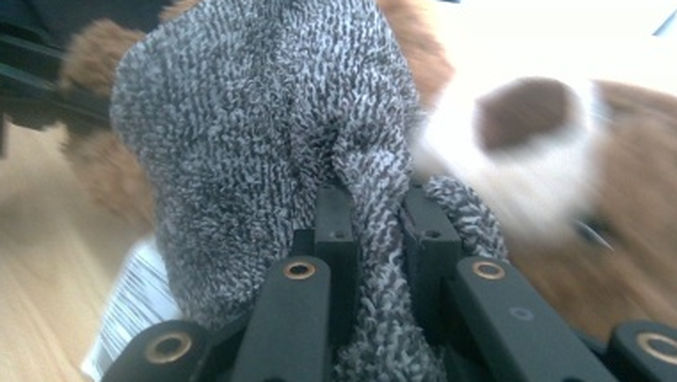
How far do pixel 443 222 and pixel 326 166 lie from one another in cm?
3.5

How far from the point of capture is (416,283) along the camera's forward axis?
0.252ft

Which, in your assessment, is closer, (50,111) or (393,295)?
(393,295)

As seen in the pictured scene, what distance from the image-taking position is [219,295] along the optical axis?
10.0cm

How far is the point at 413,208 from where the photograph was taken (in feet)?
0.285

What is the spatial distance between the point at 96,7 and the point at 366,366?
1.209m

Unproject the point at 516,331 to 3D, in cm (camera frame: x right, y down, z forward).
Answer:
(2.6, 2.0, 5.6)

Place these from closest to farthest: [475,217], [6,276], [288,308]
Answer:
[288,308] → [475,217] → [6,276]

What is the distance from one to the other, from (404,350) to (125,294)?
17.8cm

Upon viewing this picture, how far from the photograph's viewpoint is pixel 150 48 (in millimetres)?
120

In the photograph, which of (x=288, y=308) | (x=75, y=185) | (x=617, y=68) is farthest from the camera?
(x=617, y=68)

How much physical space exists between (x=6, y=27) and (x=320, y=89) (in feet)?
0.675

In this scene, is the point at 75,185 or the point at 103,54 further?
the point at 75,185

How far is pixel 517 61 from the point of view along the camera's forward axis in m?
0.355

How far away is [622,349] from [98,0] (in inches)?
48.69

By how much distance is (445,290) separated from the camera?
0.244ft

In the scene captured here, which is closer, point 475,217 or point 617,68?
point 475,217

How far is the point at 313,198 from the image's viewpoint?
0.103 metres

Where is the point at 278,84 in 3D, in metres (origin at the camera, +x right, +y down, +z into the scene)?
(-0.017, -0.030, 0.108)

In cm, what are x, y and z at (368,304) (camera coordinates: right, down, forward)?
(0.6, 2.3, 7.8)

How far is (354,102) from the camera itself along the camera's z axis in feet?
0.317

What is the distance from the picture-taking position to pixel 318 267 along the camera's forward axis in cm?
7.2
